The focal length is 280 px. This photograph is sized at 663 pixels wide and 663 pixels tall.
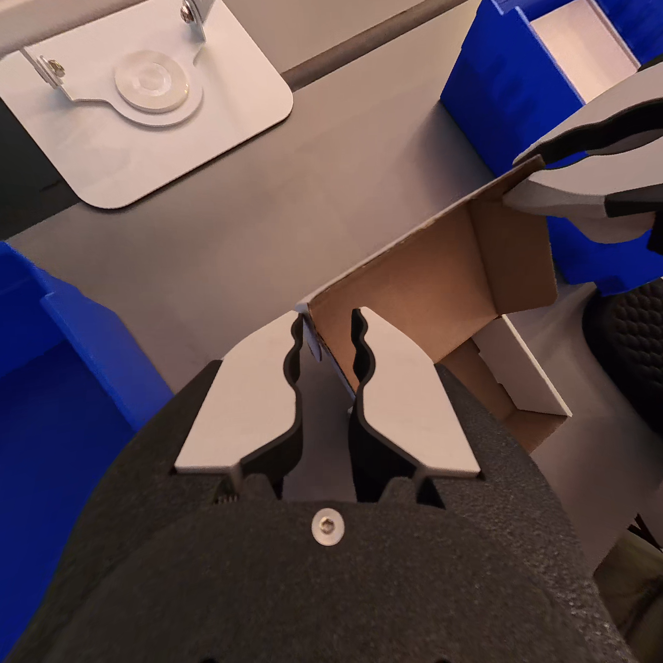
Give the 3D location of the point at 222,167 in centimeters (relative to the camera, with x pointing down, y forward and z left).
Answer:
(-15.9, 26.9, 10.5)

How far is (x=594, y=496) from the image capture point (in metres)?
0.290

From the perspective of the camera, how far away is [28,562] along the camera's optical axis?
20.5 centimetres

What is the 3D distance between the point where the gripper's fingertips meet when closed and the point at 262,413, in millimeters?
77

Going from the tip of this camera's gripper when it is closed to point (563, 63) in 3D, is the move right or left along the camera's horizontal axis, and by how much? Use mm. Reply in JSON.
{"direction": "right", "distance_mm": 237}

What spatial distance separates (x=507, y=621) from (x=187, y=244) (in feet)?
0.960

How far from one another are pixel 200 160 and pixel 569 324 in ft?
1.386

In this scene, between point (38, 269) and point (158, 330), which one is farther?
point (158, 330)

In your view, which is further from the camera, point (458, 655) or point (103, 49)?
point (103, 49)

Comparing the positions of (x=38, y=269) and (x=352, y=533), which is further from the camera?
(x=38, y=269)

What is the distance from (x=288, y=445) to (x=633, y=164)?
186 mm

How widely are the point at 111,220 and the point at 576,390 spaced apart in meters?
0.493

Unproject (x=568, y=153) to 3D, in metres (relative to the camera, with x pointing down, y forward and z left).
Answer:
(-0.101, 0.158, -0.135)

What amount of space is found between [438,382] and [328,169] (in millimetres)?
275

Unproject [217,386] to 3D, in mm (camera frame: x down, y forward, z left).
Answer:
(16, 83, 34)

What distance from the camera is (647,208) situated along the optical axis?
11.9 cm

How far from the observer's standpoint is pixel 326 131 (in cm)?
29.3

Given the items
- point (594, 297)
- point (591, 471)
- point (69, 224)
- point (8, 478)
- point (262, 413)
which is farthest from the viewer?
point (594, 297)

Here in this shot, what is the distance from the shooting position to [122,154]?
25.1cm

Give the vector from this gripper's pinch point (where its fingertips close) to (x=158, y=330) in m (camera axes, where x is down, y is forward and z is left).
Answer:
(0.008, 0.097, 0.149)

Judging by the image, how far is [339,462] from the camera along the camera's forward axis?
253mm

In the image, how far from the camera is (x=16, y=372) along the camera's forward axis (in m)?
0.219

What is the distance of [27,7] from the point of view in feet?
0.382

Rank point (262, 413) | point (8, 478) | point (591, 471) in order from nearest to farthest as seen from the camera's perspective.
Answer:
1. point (262, 413)
2. point (8, 478)
3. point (591, 471)

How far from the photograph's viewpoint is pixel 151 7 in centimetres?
27.1

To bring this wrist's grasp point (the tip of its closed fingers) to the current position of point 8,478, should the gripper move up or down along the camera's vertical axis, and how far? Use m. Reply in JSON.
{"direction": "down", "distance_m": 0.119}

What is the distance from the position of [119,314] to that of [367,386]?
24.8 centimetres
